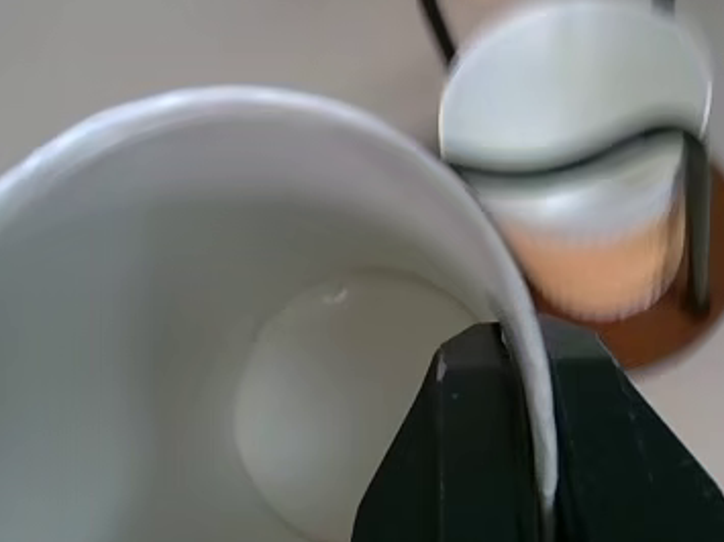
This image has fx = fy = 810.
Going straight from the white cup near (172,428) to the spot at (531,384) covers 75 mm.
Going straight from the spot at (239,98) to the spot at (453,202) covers 22 mm.
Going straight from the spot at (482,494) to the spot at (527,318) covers 18 mm.
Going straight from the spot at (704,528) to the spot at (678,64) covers 170 mm.
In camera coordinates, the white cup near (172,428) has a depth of 129 mm.
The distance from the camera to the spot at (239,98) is 70 mm.
